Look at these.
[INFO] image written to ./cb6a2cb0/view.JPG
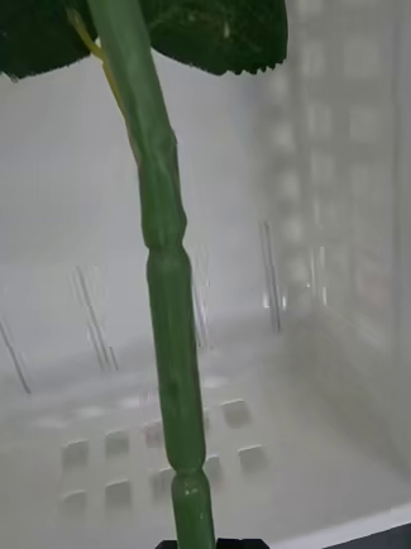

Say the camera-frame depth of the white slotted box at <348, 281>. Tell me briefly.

Somewhere near 10.0 inches.

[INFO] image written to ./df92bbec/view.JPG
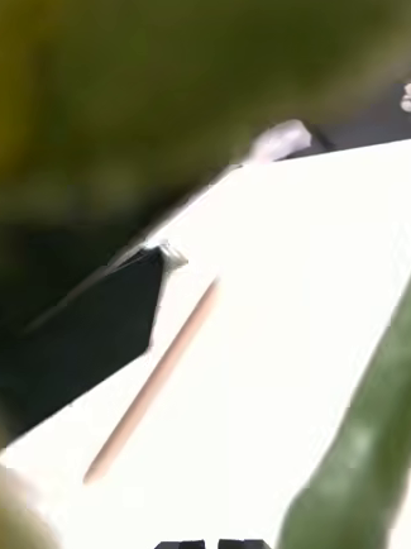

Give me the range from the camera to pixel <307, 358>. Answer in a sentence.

Pixel <307, 358> sits about 17.3 inches away.

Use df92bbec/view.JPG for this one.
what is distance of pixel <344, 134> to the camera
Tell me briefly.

Approximately 81.9 inches.

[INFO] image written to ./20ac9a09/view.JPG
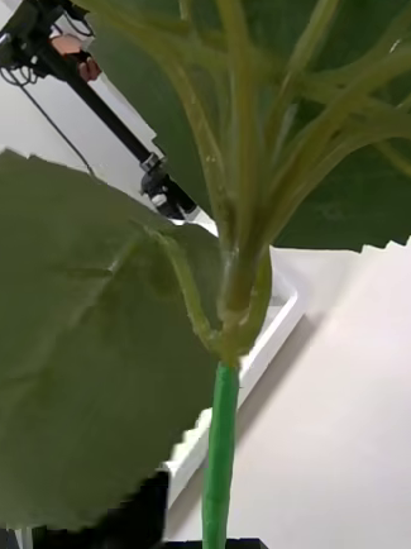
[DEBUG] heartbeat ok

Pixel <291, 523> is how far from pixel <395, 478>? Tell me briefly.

Straight line: 4.0 inches.

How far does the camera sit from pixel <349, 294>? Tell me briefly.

Close to 21.5 inches.

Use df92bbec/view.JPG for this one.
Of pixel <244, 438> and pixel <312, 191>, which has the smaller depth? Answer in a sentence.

That's pixel <244, 438>.

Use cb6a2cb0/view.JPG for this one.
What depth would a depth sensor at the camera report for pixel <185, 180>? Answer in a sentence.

I'd say 10.3 inches.

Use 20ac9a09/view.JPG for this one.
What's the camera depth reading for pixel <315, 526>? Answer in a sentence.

It's roughly 15.9 inches from the lens.

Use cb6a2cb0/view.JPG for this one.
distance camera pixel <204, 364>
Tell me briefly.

Looks like 12.0 inches.

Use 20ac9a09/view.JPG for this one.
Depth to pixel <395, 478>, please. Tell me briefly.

About 15.0 inches from the camera.

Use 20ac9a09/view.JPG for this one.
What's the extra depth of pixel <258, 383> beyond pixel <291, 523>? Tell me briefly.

About 5.4 inches.

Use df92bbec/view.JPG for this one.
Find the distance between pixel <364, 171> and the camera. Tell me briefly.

Approximately 22.1 inches.

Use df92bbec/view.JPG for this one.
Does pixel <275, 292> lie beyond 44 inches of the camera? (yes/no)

No

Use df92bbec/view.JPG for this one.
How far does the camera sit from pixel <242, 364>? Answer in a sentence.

It's 19.4 inches away.

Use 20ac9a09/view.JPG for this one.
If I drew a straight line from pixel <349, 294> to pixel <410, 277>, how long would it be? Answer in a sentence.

I'd say 2.7 inches.

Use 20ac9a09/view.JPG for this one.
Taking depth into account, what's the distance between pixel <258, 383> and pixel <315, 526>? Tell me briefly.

Best guess: 7.2 inches.

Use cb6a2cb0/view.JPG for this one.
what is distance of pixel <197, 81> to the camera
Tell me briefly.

Somewhere near 9.7 inches.

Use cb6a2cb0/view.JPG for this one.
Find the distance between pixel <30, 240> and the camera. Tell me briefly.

Around 10.2 inches.

